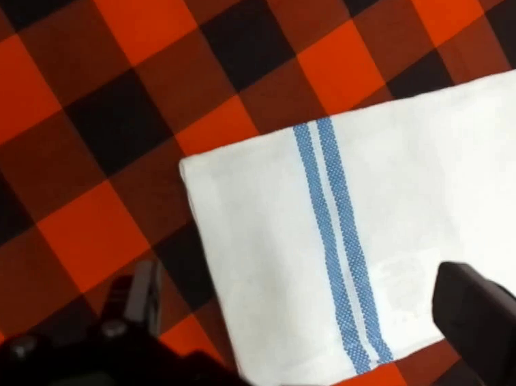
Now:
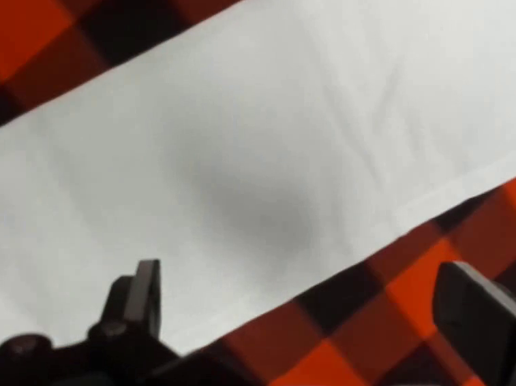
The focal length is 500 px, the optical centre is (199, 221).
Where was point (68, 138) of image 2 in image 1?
hidden
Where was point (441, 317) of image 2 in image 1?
on the gripper
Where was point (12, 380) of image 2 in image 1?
on the gripper
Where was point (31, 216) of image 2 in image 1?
out of view
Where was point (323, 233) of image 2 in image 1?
out of view
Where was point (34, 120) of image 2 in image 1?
hidden
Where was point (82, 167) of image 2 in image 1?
hidden
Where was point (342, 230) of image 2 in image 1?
out of view
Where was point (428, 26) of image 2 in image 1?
hidden
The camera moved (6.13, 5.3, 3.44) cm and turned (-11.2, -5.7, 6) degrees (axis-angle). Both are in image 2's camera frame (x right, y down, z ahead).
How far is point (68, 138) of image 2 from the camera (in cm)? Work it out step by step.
Match in image 1: hidden, so can't triangulate
Depth by eye ≈ 23.0 cm
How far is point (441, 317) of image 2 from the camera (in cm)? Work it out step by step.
Match in image 1: it moves with the camera, so can't triangulate
Depth by eye ≈ 15.7 cm
